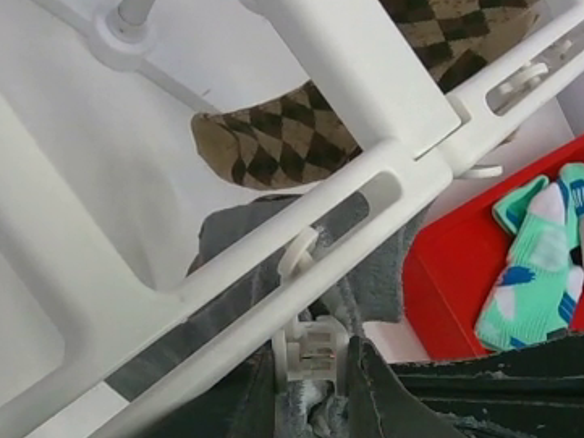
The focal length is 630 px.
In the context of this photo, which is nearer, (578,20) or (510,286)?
(578,20)

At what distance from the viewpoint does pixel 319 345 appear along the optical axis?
5.54 inches

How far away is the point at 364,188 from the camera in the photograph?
0.468ft

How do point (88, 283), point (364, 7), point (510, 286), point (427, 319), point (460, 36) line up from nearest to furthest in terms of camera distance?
1. point (88, 283)
2. point (364, 7)
3. point (460, 36)
4. point (427, 319)
5. point (510, 286)

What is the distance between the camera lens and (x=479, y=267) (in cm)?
71.6

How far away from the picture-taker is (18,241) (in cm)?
10.4

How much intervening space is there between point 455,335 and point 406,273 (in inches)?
2.90

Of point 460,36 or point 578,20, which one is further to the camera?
point 460,36

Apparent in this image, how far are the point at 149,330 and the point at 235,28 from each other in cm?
61.3

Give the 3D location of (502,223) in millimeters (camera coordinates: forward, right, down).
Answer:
(747, 250, 6)

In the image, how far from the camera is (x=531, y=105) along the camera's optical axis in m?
0.175

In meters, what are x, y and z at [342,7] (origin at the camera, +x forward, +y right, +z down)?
(0.151, 0.012, -0.049)

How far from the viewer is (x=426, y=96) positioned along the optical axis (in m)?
0.155

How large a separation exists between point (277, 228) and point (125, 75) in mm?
508

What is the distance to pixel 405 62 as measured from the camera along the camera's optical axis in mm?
155

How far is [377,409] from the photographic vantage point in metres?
0.099

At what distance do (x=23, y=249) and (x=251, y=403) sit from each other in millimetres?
46

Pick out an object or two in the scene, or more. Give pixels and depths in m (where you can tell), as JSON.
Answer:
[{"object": "checkered sock", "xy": [306, 136]}, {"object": "clip", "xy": [309, 348], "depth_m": 0.140}]
